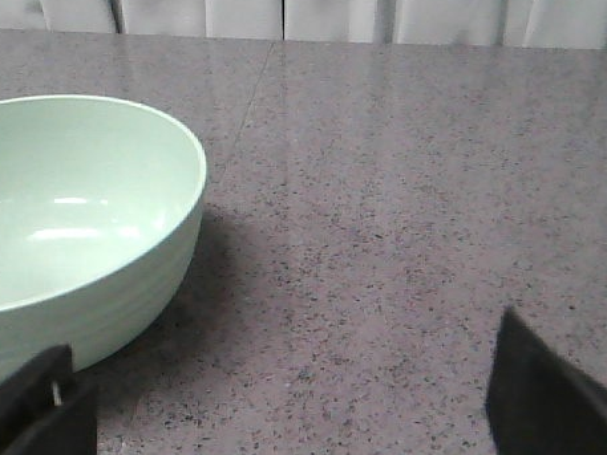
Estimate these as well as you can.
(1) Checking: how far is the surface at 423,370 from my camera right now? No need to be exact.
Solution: About 36 centimetres.
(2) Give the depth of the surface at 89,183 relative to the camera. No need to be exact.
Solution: About 42 centimetres.
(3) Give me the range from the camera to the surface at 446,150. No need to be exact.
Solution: About 55 centimetres.
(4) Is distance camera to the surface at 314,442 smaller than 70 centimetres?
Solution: Yes.
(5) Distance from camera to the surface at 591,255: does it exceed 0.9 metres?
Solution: No.
